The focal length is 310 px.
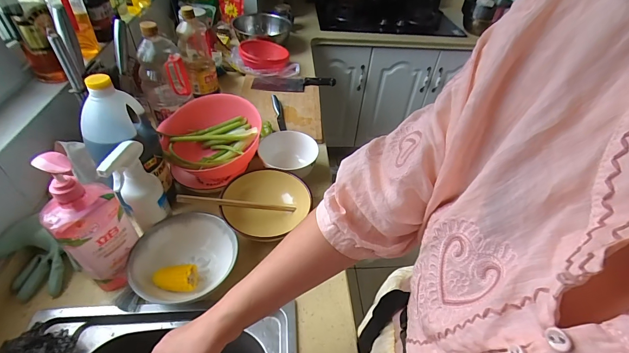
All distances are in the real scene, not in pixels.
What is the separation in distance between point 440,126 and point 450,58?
1478 mm

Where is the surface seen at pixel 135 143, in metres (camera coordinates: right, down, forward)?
(-0.287, -0.053, 0.504)

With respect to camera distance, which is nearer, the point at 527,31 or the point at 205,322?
the point at 527,31

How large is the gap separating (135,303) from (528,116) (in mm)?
595

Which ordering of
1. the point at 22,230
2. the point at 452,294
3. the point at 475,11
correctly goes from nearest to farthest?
the point at 452,294 → the point at 22,230 → the point at 475,11

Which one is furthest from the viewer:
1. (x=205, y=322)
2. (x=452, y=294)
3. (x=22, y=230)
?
(x=22, y=230)

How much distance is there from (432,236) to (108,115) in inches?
20.27

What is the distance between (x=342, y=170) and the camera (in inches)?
13.11

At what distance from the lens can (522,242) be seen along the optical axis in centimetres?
19.9

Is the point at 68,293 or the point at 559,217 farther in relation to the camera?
the point at 68,293

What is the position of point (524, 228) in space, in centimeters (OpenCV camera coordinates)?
(13.2, 3.3, 19.8)

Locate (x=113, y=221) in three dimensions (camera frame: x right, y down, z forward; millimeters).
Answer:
(-310, 70, 486)

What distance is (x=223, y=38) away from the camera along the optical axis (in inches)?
43.51

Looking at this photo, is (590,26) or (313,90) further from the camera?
(313,90)

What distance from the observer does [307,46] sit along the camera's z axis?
127.6 centimetres

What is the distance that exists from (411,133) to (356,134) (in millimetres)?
1785

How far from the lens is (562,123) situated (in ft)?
0.597

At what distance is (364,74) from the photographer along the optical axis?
5.101 ft

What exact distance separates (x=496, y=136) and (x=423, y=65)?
145.8 centimetres

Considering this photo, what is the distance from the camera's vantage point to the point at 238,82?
998mm

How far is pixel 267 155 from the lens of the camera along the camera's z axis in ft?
2.423

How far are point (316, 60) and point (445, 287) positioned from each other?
1.293 metres

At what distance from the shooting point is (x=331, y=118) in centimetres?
182.0
